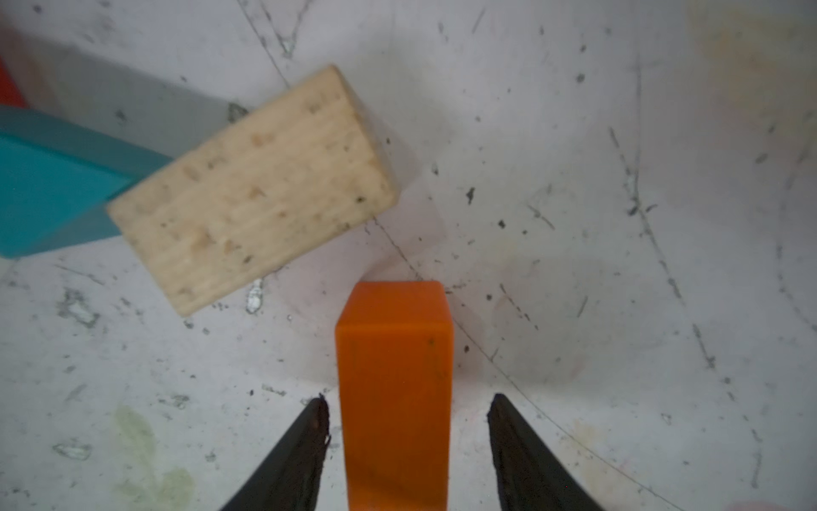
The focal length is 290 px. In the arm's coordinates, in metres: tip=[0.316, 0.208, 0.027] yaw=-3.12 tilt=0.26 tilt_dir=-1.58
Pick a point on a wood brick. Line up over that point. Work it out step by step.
Wood brick: pixel (252, 190)
Where the gripper would land: (406, 415)
Offset right in the picture: about -0.035 m
Offset up in the picture: about 0.068 m
Picture right, in the arm's axes = (cos(yaw), sin(yaw)) = (cos(-3.12), sin(-3.12)) = (-1.000, -0.022)
Picture up, in the arm's axes = (-sin(yaw), cos(yaw)) = (0.022, -1.000)
Move = offset right * picture right + offset up * picture up = -0.035 * (-1.000, -0.022) + 0.068 * (0.022, -1.000) = (0.036, -0.067) m
Target = tip + move = (0.316, 0.208) + (0.036, -0.067) = (0.352, 0.141) m
Length of the move = sqrt(0.036^2 + (-0.067)^2) = 0.076 m
Lined up already (within 0.02 m)? 0.076 >= 0.02, so no
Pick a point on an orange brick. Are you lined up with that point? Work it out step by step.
Orange brick: pixel (394, 375)
Where the gripper would land: (406, 415)
Offset right in the picture: about -0.003 m
Offset up in the picture: about 0.025 m
Picture right, in the arm's axes = (cos(yaw), sin(yaw)) = (cos(-3.12), sin(-3.12)) = (-1.000, -0.022)
Picture up, in the arm's axes = (-sin(yaw), cos(yaw)) = (0.022, -1.000)
Move = offset right * picture right + offset up * picture up = -0.003 * (-1.000, -0.022) + 0.025 * (0.022, -1.000) = (0.004, -0.025) m
Target = tip + move = (0.316, 0.208) + (0.004, -0.025) = (0.320, 0.183) m
Length of the move = sqrt(0.004^2 + (-0.025)^2) = 0.025 m
Lined up (within 0.02 m)? 0.025 >= 0.02, so no
